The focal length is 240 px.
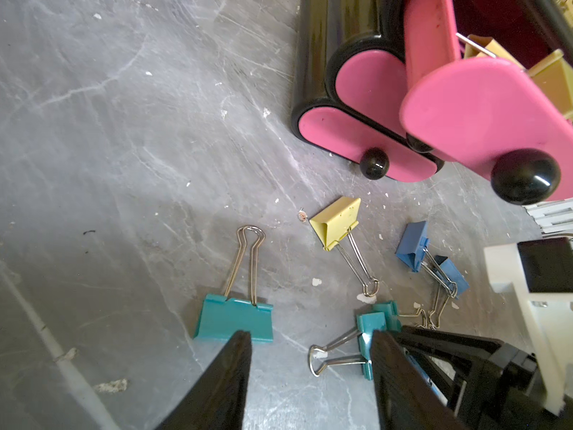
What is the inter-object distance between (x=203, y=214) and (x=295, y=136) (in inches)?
4.81

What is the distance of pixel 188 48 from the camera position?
0.729ft

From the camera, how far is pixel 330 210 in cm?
24.0

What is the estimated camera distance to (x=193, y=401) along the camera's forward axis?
0.067 m

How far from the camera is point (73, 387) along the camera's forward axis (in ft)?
0.464

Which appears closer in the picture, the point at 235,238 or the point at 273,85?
the point at 235,238

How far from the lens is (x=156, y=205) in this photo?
180 millimetres

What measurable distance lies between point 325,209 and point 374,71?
0.401ft

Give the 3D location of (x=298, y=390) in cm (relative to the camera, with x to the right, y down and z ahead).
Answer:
(1.1, 12.9, 19.2)

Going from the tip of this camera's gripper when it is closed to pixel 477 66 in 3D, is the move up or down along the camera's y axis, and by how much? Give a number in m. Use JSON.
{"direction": "up", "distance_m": 0.110}

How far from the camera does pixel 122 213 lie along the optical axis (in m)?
0.170

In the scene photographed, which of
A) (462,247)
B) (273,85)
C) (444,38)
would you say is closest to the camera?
(444,38)

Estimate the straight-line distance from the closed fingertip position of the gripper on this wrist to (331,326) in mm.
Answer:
133

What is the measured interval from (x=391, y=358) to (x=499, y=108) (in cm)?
12.5

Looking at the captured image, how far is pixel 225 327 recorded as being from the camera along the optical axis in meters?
0.166

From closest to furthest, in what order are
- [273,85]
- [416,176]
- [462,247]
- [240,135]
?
[240,135] < [273,85] < [416,176] < [462,247]

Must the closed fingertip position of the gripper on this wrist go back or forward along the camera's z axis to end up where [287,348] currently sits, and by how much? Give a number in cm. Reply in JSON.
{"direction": "forward", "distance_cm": 10.0}

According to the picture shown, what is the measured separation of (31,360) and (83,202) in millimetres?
82

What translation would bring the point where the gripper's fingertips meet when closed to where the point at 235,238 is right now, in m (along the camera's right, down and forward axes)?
(-0.049, -0.031, 0.103)

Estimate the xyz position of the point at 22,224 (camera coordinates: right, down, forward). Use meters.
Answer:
(-0.148, 0.005, 0.148)

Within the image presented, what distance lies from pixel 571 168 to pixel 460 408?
161 millimetres

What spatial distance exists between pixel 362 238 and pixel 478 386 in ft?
0.477

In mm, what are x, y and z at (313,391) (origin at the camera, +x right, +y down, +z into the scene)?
(23, 133, 196)

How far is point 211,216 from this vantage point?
19.5cm

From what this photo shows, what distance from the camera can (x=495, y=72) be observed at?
9.8 centimetres

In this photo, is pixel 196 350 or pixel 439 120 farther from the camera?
pixel 196 350
